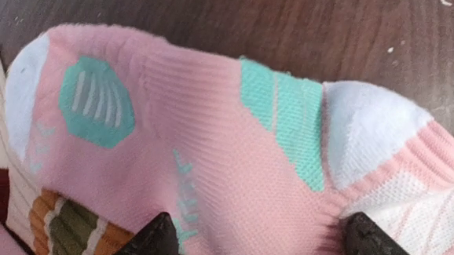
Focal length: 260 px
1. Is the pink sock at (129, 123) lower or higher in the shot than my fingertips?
Higher
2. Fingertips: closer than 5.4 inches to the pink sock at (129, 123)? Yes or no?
Yes
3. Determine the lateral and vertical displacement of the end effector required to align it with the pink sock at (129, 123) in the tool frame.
Left 2.2 inches / up 1.2 inches
